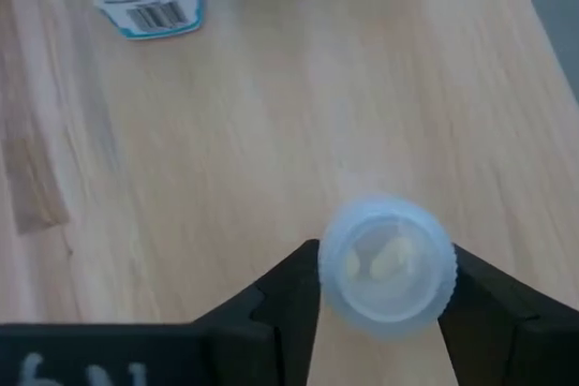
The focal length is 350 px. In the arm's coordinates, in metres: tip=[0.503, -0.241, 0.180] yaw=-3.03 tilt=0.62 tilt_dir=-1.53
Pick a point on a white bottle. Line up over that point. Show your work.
White bottle: pixel (152, 16)
Going straight down, the gripper lands at: (373, 253)
Gap right in the picture: about -0.088 m
Gap up in the picture: about 0.096 m
Picture right, in the arm's axes = (cos(yaw), sin(yaw)) = (cos(-3.03), sin(-3.03)) = (-0.994, -0.111)
Picture up, in the arm's axes = (-sin(yaw), cos(yaw)) = (0.111, -0.994)
Move = gap right * picture right + gap up * picture up = -0.088 * (-0.994, -0.111) + 0.096 * (0.111, -0.994) = (0.098, -0.086) m
Goal = tip + move = (0.503, -0.241) + (0.098, -0.086) = (0.601, -0.327) m
Length of the move = sqrt(0.098^2 + (-0.086)^2) = 0.130 m
Lined up before moving (within 0.02 m)? 0.130 >= 0.02, so no
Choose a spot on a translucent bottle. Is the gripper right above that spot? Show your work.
Translucent bottle: pixel (387, 267)
Going straight down, the gripper lands at: (373, 253)
Gap right in the picture: about -0.002 m
Gap up in the picture: about -0.006 m
Picture right, in the arm's axes = (cos(yaw), sin(yaw)) = (cos(-3.03), sin(-3.03)) = (-0.994, -0.111)
Picture up, in the arm's axes = (-sin(yaw), cos(yaw)) = (0.111, -0.994)
Move = gap right * picture right + gap up * picture up = -0.002 * (-0.994, -0.111) + (-0.006) * (0.111, -0.994) = (0.001, 0.006) m
Goal = tip + move = (0.503, -0.241) + (0.001, 0.006) = (0.504, -0.235) m
Length of the move = sqrt(0.001^2 + 0.006^2) = 0.006 m
Lined up (within 0.02 m)? 0.006 < 0.02, so yes
